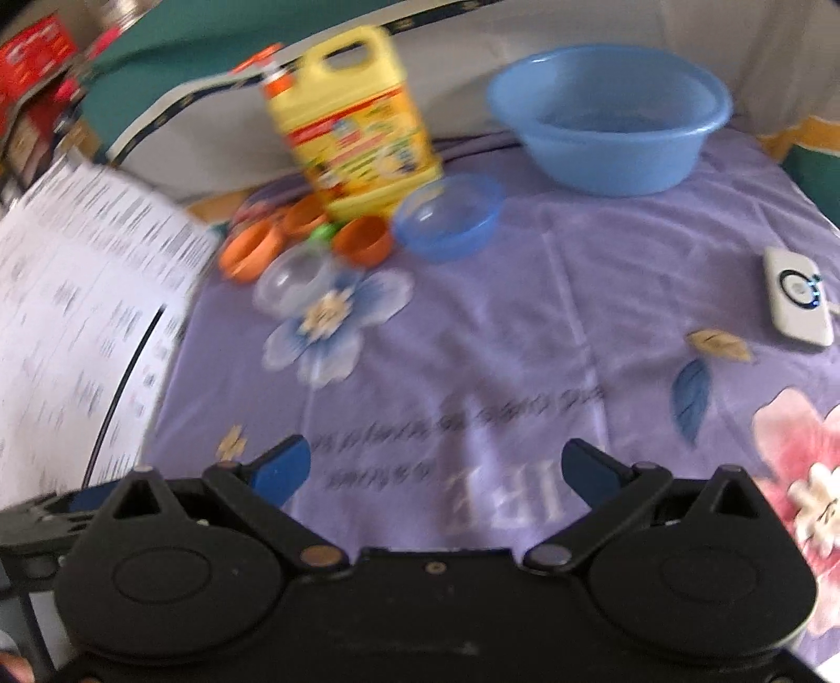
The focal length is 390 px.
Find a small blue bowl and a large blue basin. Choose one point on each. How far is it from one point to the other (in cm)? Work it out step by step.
Small blue bowl: at (445, 215), depth ≈ 40.2 cm
Large blue basin: at (609, 114), depth ≈ 41.8 cm
Difference in the image plane ≈ 28.1 cm
Depth difference = 41.8 − 40.2 = 1.6 cm
Total distance = √(difference in the image plane² + depth difference²) = √(28.1² + 1.6²) = 28.1 cm
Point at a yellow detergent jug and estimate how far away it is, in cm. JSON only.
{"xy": [356, 126], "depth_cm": 35.9}
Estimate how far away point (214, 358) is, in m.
0.414
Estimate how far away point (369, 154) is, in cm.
38.8
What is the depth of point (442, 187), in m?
0.378
